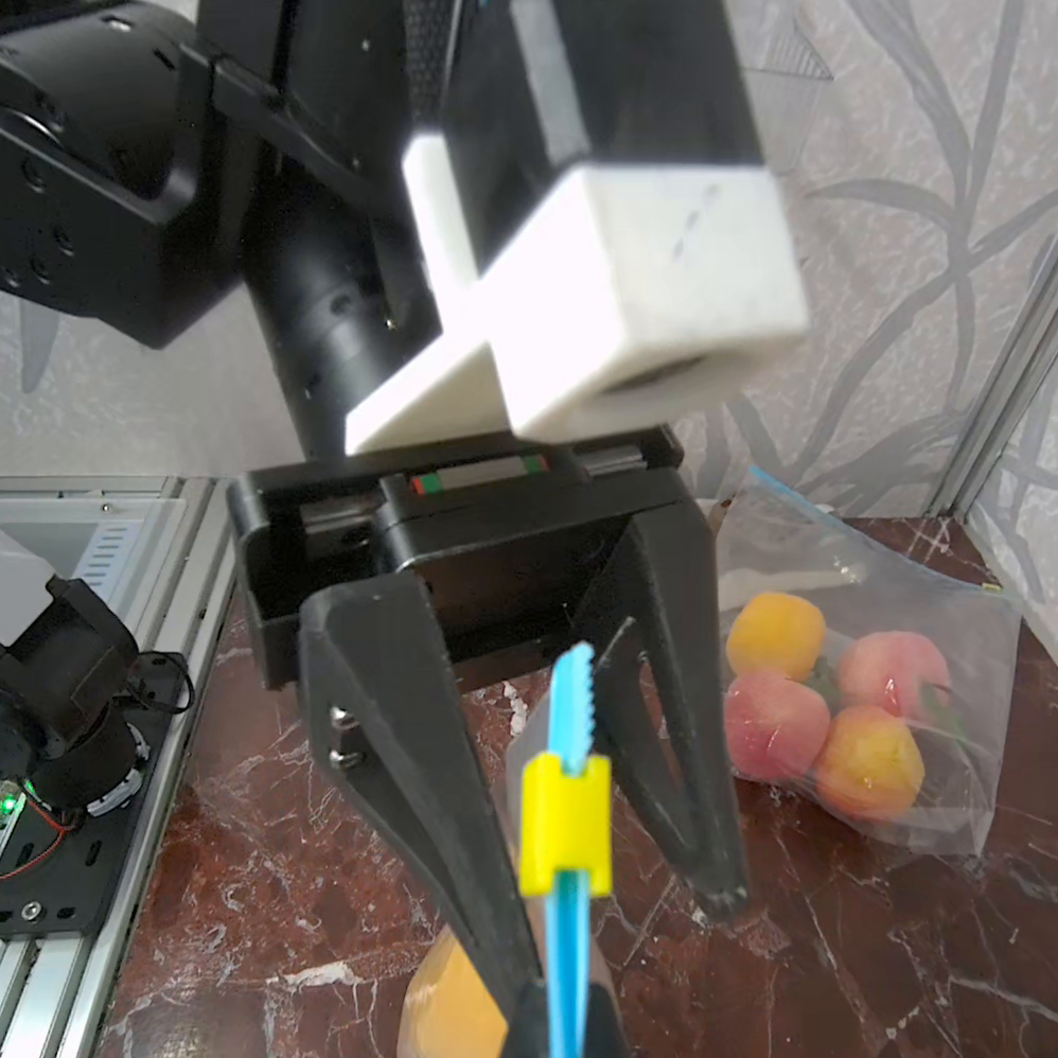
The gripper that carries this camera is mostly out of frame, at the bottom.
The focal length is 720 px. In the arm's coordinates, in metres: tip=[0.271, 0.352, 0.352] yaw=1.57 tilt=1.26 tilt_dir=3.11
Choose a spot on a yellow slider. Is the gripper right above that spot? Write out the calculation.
Yellow slider: pixel (562, 812)
Spot straight below the gripper: (561, 1011)
Offset right in the picture ≈ -0.002 m
Offset up in the picture ≈ 0.012 m
Picture right, in the arm's axes = (cos(yaw), sin(yaw)) = (cos(1.57), sin(1.57)) = (0.001, 1.000)
Picture up, in the arm's axes = (-sin(yaw), cos(yaw)) = (-1.000, 0.001)
Move = offset right · picture right + offset up · picture up = -0.002 · (0.001, 1.000) + 0.012 · (-1.000, 0.001) = (-0.012, -0.002) m
Target = tip + move = (0.271, 0.352) + (-0.012, -0.002) = (0.259, 0.350) m
Length of the move = √((-0.012)² + (-0.002)²) = 0.012 m
Lined up (within 0.02 m)? 0.012 < 0.02, so yes
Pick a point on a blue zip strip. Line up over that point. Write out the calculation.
Blue zip strip: pixel (569, 724)
Spot straight below the gripper: (561, 1011)
Offset right in the picture ≈ -0.001 m
Offset up in the picture ≈ 0.023 m
Picture right, in the arm's axes = (cos(yaw), sin(yaw)) = (cos(1.57), sin(1.57)) = (0.001, 1.000)
Picture up, in the arm's axes = (-sin(yaw), cos(yaw)) = (-1.000, 0.001)
Move = offset right · picture right + offset up · picture up = -0.001 · (0.001, 1.000) + 0.023 · (-1.000, 0.001) = (-0.023, -0.001) m
Target = tip + move = (0.271, 0.352) + (-0.023, -0.001) = (0.248, 0.351) m
Length of the move = √((-0.023)² + (-0.001)²) = 0.023 m
Already lined up (within 0.02 m)? 0.023 ≥ 0.02, so no
